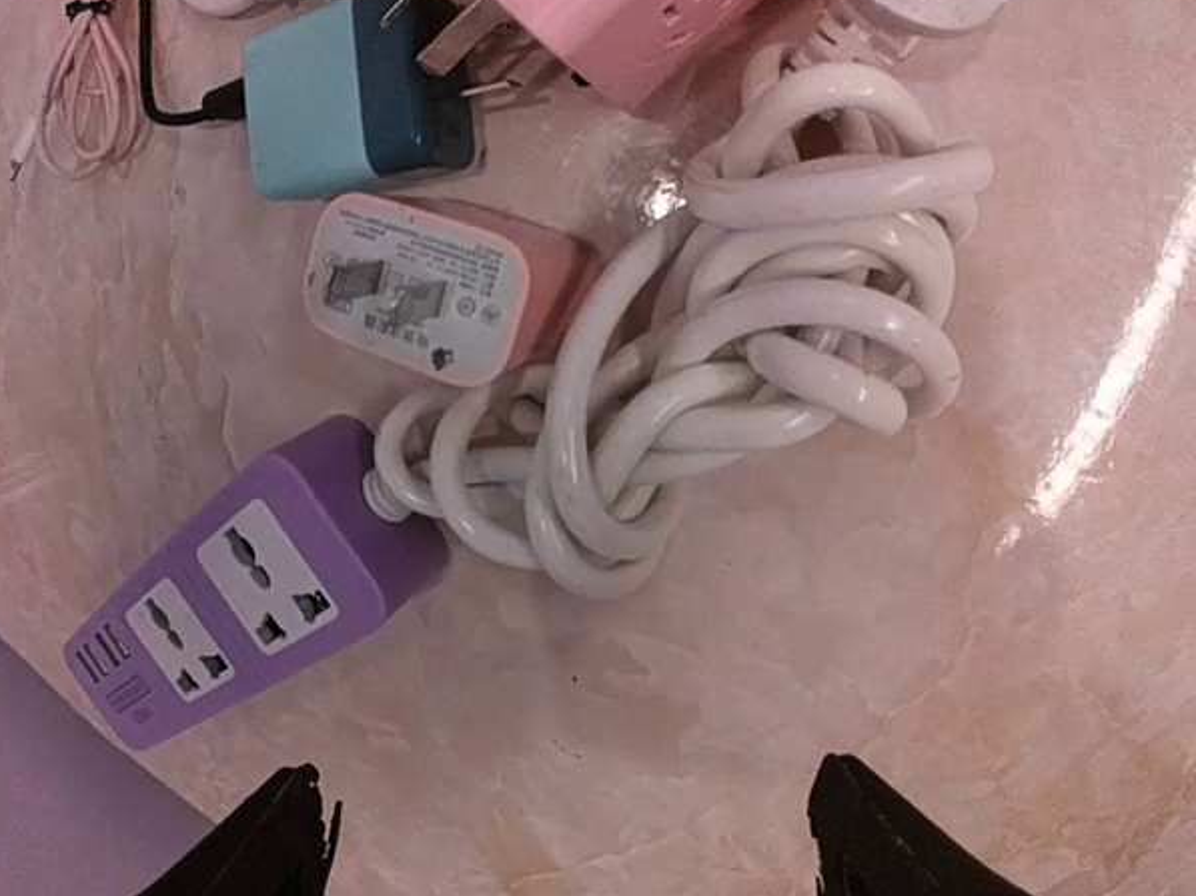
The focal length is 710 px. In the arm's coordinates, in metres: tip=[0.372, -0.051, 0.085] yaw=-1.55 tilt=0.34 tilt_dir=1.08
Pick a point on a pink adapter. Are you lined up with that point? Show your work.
Pink adapter: at (624, 29)
Spot straight below the gripper: (659, 573)
Offset right in the picture ≈ 0.002 m
Offset up in the picture ≈ 0.109 m
Picture right, in the arm's axes = (cos(yaw), sin(yaw)) = (cos(-1.55), sin(-1.55)) = (0.021, -1.000)
Picture up, in the arm's axes = (-sin(yaw), cos(yaw)) = (1.000, 0.021)
Move = offset right × picture right + offset up × picture up = 0.002 × (0.021, -1.000) + 0.109 × (1.000, 0.021) = (0.109, 0.000) m
Target = tip + move = (0.372, -0.051) + (0.109, 0.000) = (0.481, -0.051) m
Length of the move = √(0.109² + 0.000²) = 0.109 m
Lined up (within 0.02 m)? 0.109 ≥ 0.02, so no
